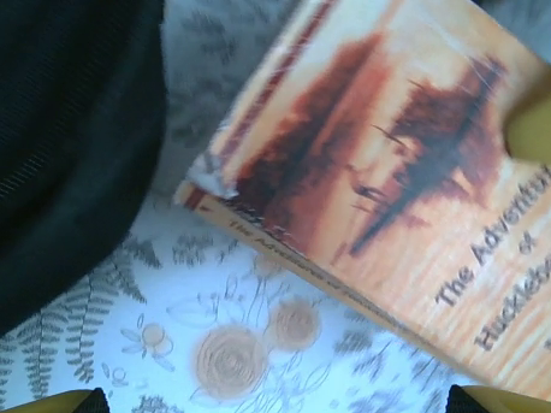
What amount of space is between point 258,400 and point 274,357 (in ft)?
0.079

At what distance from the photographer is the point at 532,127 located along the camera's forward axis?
0.545ft

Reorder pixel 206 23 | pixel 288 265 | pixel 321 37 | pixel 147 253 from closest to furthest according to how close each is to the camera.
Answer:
1. pixel 321 37
2. pixel 288 265
3. pixel 147 253
4. pixel 206 23

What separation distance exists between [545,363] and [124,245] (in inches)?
7.75

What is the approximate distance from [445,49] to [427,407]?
20.9 centimetres

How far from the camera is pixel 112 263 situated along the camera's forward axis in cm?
23.2

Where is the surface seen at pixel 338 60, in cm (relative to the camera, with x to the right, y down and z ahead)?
(2.2, -5.0, 16.5)

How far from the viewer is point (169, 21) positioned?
268mm

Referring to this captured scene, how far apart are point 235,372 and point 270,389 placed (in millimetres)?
22

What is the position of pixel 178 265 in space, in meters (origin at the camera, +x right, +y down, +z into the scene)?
(-0.051, 0.031, 0.243)

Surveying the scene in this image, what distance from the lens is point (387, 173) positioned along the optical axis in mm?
171

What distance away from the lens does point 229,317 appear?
0.247 m

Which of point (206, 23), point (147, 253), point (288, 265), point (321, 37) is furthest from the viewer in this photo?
point (206, 23)

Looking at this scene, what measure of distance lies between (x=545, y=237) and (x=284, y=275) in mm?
132

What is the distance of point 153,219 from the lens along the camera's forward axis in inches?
9.58

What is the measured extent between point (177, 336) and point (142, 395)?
0.107ft

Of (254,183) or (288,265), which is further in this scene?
(288,265)

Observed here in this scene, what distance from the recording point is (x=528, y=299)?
180 millimetres

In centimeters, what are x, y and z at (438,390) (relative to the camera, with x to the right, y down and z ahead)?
(10.0, 11.3, 28.1)

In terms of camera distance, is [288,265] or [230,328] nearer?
[288,265]

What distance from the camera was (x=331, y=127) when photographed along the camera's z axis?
0.167 m

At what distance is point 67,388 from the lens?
0.214m

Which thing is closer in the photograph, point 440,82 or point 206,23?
point 440,82
